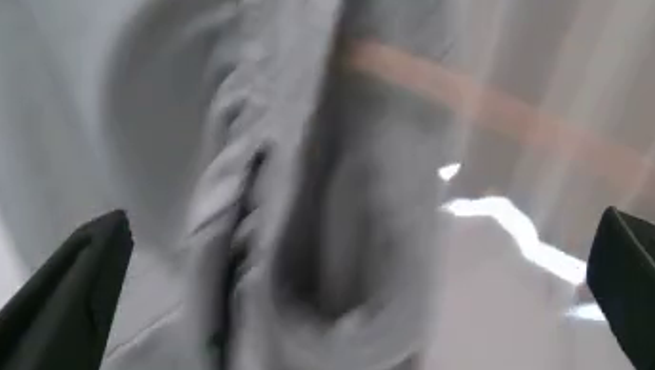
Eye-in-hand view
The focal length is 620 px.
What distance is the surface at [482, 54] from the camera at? Maybe 1.374m.
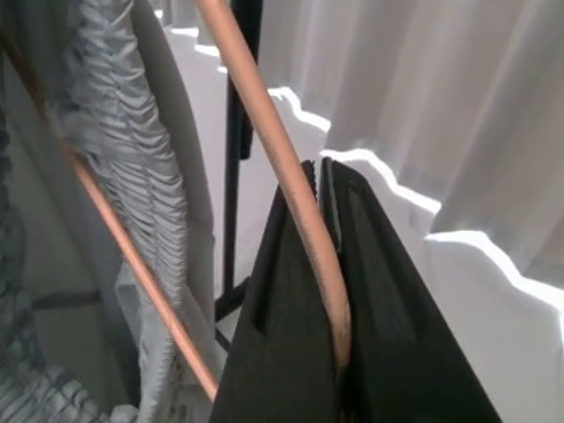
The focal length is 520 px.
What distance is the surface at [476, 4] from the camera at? Maybe 1.086m.
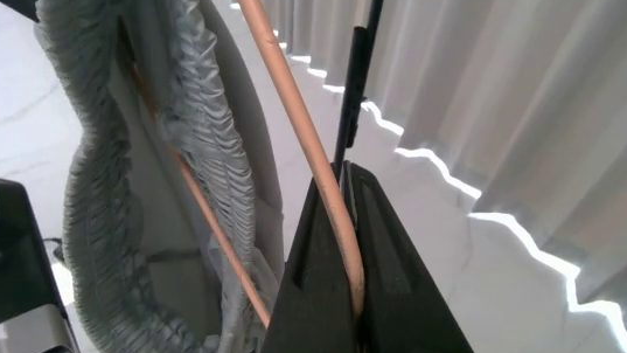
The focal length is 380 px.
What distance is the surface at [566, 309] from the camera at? Maybe 1.165m.
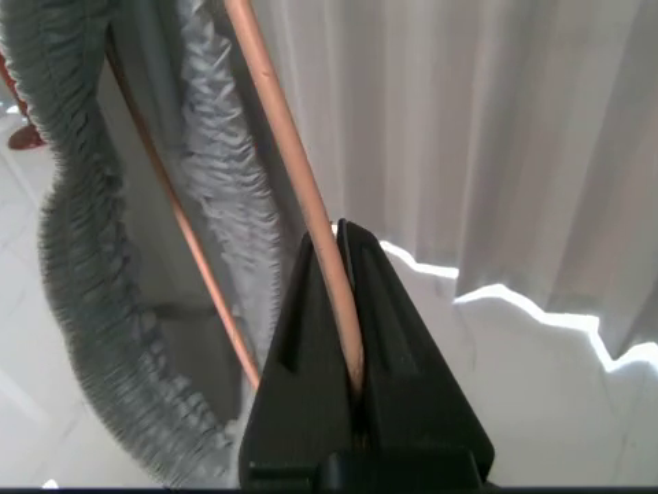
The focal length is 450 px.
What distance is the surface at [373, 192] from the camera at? Maybe 1.474m.
